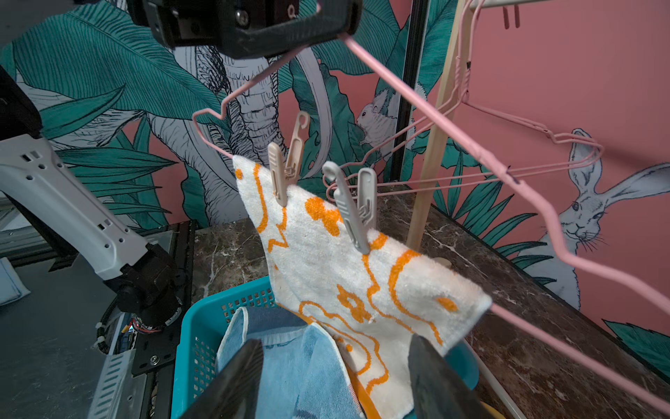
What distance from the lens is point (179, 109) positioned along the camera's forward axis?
22.10 inches

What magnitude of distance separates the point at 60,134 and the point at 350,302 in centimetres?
70.5

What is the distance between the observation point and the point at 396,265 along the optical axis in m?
0.164

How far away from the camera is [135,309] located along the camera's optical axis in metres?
0.380

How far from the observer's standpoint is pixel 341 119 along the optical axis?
74.1 cm

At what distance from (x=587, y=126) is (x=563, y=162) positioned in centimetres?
6.7

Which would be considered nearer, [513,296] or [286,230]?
[286,230]

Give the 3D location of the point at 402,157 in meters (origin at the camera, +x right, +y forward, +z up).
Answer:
(0.268, 0.895, 0.205)

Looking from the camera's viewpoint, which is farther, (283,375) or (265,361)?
(265,361)

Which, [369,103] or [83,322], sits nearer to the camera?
[83,322]

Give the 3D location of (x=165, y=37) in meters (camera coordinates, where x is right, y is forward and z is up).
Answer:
(-0.091, 0.128, 0.090)

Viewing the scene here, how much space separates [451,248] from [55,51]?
92.9 centimetres

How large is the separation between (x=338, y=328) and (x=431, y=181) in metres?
0.269

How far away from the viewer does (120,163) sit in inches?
22.48

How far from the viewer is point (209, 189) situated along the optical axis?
0.686m

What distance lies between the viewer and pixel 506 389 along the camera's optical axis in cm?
36.5

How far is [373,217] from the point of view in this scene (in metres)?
0.174
